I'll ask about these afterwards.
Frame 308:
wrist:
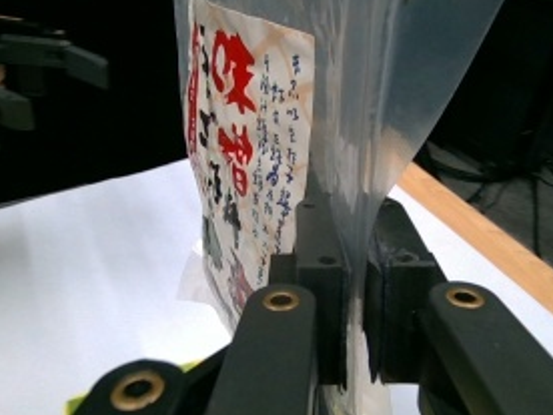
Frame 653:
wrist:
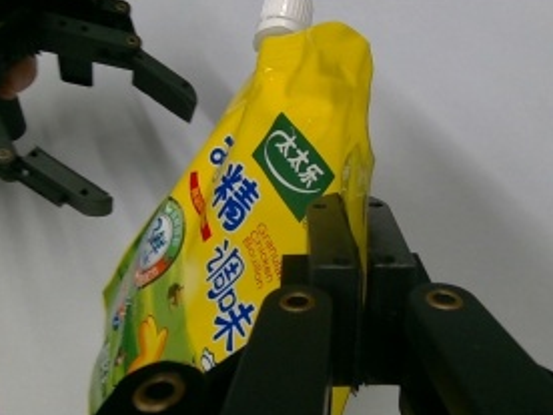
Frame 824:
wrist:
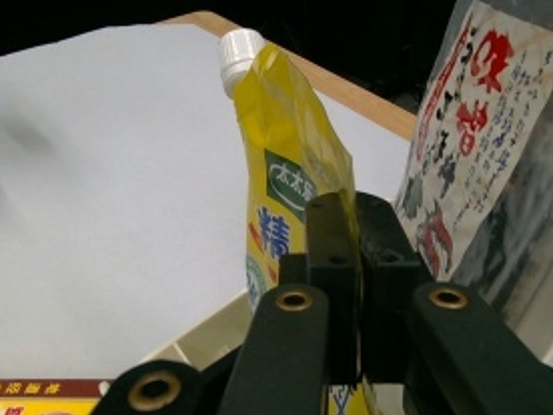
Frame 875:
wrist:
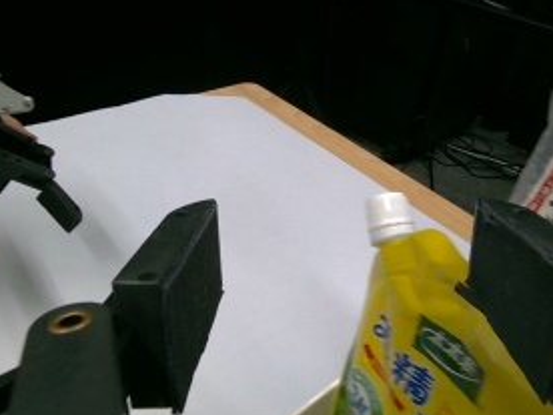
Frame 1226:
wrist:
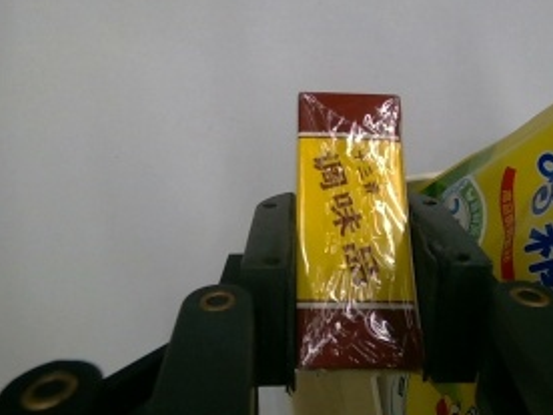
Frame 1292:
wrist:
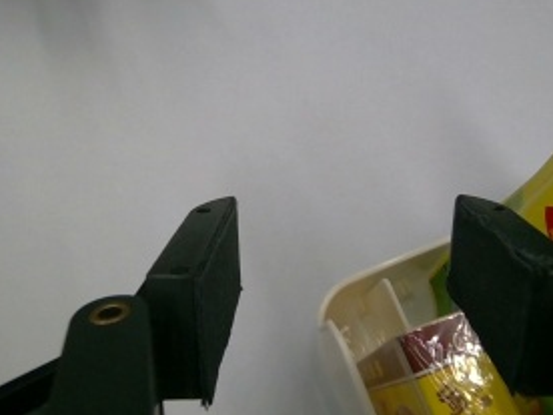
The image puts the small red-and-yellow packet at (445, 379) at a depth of 11.5 centimetres.
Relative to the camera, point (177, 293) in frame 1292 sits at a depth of 7.1 centimetres.
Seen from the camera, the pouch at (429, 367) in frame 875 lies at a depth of 17.6 centimetres.
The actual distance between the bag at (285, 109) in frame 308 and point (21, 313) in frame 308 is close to 42.1 centimetres.
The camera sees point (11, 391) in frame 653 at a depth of 25.2 centimetres.
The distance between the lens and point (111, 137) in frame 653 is 31.0 centimetres.
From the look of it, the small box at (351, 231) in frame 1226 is 9.0 centimetres from the camera.
